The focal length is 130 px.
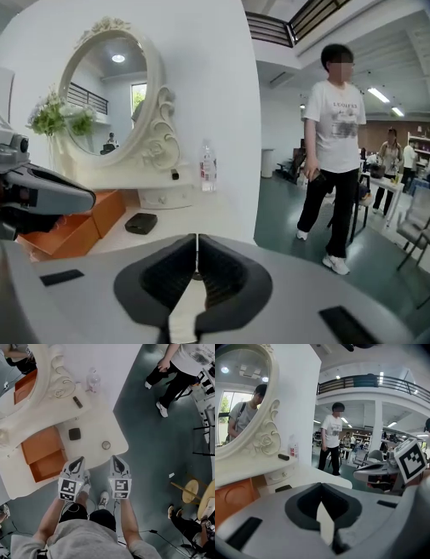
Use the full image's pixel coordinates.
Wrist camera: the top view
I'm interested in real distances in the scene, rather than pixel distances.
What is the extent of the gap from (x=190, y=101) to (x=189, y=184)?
334 mm

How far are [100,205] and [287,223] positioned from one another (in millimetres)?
1848

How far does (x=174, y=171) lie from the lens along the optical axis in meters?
0.41

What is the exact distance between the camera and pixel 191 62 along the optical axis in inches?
16.95

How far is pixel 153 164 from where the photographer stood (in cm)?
44.8

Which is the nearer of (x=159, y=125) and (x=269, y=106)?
(x=159, y=125)

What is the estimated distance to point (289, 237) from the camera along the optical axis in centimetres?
126.0

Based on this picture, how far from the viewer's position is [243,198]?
593mm

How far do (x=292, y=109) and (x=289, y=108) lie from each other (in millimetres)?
92

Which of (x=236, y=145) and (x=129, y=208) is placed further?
(x=236, y=145)

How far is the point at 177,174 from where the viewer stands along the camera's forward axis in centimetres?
37.9

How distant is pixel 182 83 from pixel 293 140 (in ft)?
12.65

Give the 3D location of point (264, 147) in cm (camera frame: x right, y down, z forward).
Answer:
(133.5, -64.8, 337.1)

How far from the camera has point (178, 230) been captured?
286 mm

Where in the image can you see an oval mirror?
[105, 92]

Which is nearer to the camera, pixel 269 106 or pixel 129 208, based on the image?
pixel 129 208

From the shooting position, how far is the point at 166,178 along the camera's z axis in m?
0.40

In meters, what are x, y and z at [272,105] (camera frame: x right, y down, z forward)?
(1.569, -1.787, 3.155)
